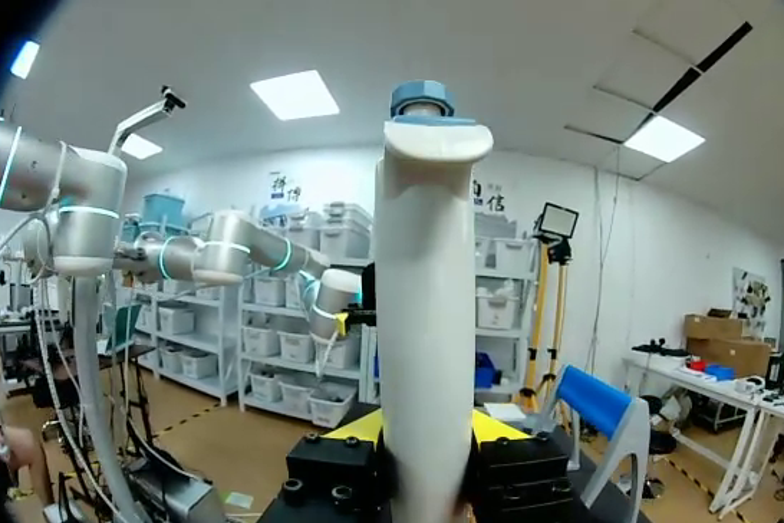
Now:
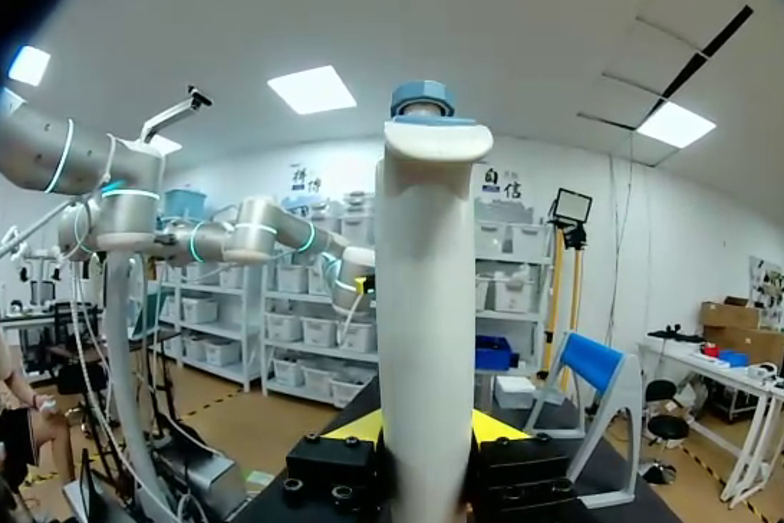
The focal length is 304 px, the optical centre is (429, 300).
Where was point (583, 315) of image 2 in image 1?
[566, 331]
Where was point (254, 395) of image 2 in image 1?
[232, 410]
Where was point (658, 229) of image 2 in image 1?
[642, 242]
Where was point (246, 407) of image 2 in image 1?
[223, 423]
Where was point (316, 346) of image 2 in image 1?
[294, 362]
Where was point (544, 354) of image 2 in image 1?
[528, 371]
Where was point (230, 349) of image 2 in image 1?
[207, 362]
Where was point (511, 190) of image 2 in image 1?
[495, 203]
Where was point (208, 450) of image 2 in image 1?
[185, 474]
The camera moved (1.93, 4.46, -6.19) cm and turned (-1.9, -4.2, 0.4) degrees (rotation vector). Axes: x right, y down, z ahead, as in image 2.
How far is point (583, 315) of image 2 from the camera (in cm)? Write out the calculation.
In image 1: (566, 331)
Lens distortion: too large to triangulate
Depth ≈ 257.8 cm
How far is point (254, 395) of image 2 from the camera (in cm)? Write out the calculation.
In image 1: (232, 410)
Lens distortion: too large to triangulate
Depth ≈ 235.1 cm
